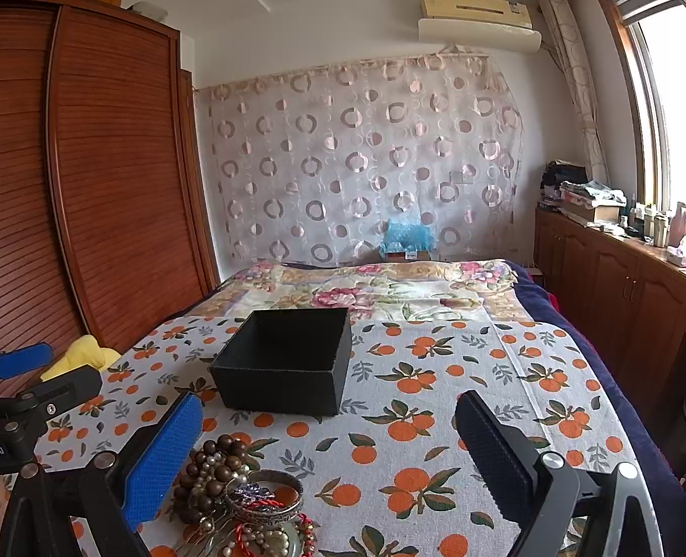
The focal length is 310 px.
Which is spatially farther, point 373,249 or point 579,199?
point 373,249

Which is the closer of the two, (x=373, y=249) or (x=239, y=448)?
(x=239, y=448)

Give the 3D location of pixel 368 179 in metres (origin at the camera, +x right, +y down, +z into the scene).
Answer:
(0.183, -0.691, 2.091)

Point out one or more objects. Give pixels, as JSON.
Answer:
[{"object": "wooden wardrobe", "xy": [54, 170]}]

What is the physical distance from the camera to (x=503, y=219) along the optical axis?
1.968m

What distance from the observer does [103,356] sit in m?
0.565

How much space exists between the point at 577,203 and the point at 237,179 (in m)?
2.300

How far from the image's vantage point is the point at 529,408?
0.249 meters

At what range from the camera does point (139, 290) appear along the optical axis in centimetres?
100.3

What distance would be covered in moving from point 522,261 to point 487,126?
100.3 cm

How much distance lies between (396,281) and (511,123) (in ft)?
4.908

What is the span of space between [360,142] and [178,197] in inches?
50.35

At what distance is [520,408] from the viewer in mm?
251

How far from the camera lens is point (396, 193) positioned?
210.8 centimetres

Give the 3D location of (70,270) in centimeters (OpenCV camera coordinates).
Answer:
(-82.5, -4.9, 67.6)

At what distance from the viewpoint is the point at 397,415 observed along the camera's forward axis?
27.3 cm

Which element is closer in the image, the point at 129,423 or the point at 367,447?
the point at 367,447

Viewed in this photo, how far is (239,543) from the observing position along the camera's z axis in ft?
0.440
